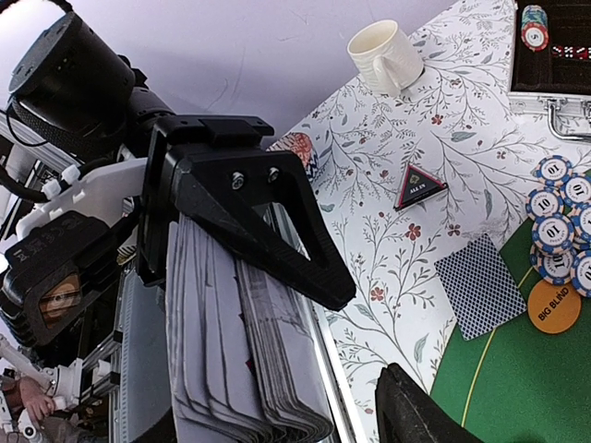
**Depth to the spot at pixel (296,420), please. In cm, please. Just the number.**
7.3

**i need the depth for the single card at (478,281)
In cm, please. Just the number.**
24.9

**hey which is further back, the orange button at (554,305) or the spot at pixel (463,357)**
spot at pixel (463,357)

**Measure the straight-line distance from the orange button at (554,305) to the single card at (478,281). In cm, please. Just the number.**
7.6

**closer one? the black triangular marker at (420,185) / the spot at pixel (233,245)**
spot at pixel (233,245)

**How far away from the viewer does the spot at pixel (364,67) sit? In cm, please. Just the number.**
42.3

**Along the viewing direction, how far away is the spot at pixel (200,218)? In cm, please. Just the number.**
11.4

**Along the viewing direction, how far away is the spot at pixel (114,179)? In cm, please. Just the number.**
12.1

